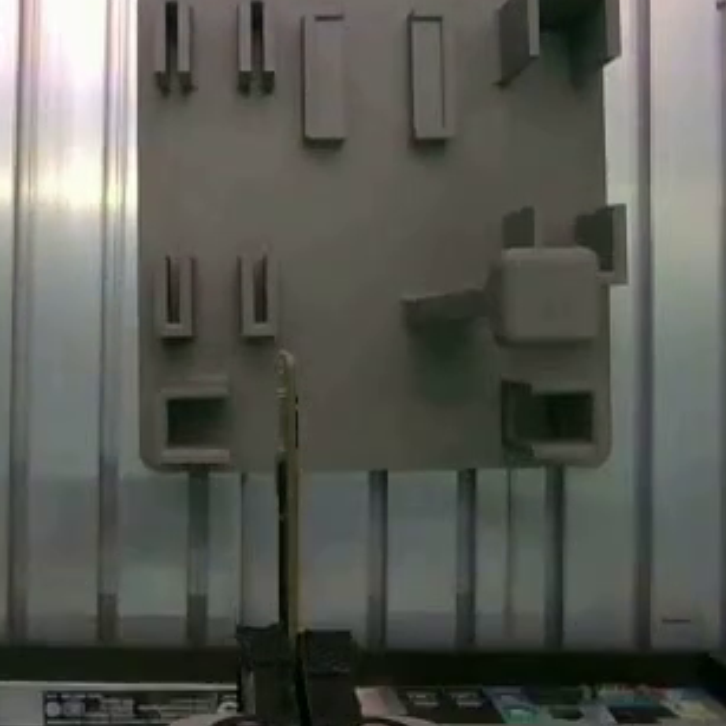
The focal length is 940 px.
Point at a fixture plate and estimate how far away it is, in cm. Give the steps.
Position in the image: (379, 133)
Endpoints: (140, 225), (623, 225)
Apparent size = 623 − 140 = 483 px
Actual size ≈ 20.0 cm
Depth = focal length × actual size ÷ apparent size = 940 × 20.0 ÷ 483 = 38.9 cm
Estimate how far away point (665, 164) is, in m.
0.424
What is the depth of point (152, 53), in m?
0.412
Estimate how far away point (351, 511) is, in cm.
41.5
